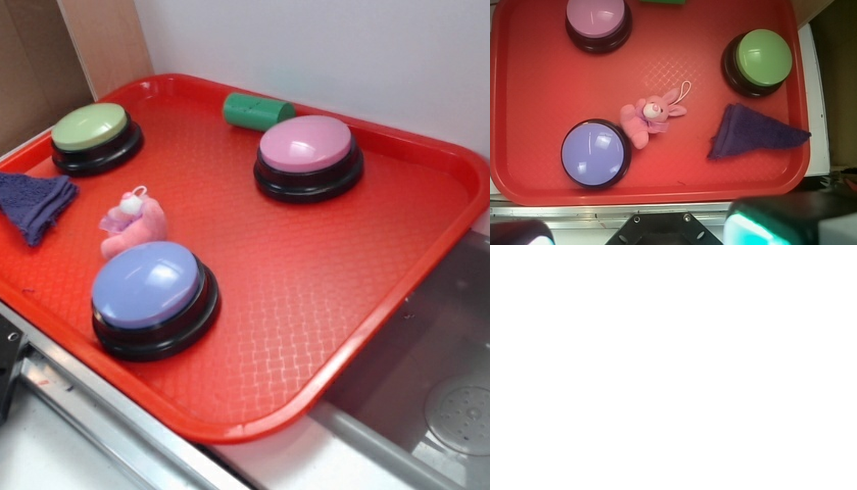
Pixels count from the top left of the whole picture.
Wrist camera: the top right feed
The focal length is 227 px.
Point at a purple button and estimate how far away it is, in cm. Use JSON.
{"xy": [593, 154], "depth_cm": 27.1}
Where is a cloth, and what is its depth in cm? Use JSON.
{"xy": [753, 132], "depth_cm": 28.1}
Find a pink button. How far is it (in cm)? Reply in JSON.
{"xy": [598, 16], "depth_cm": 27.6}
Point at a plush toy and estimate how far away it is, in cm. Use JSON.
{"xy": [648, 115], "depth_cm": 26.8}
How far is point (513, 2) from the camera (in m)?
0.31
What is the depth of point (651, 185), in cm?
29.7
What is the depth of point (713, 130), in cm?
29.8
